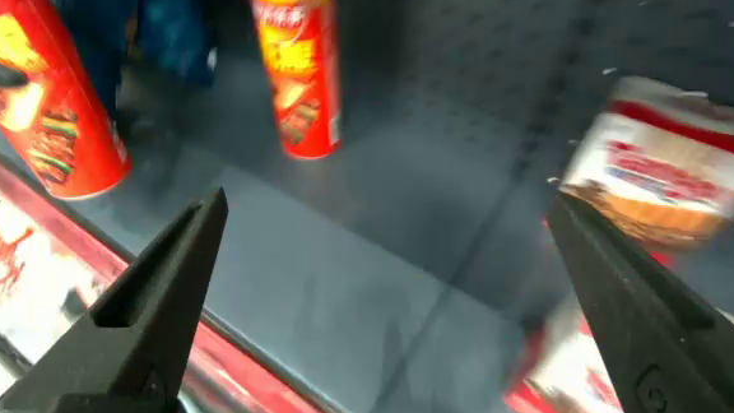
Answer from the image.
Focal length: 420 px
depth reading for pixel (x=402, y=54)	414 mm
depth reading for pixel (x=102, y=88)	427 mm
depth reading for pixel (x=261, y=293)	352 mm
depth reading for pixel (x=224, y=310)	342 mm
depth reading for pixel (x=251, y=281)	359 mm
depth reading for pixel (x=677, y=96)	277 mm
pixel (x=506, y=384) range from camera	311 mm
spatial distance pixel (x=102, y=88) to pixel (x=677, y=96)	505 mm
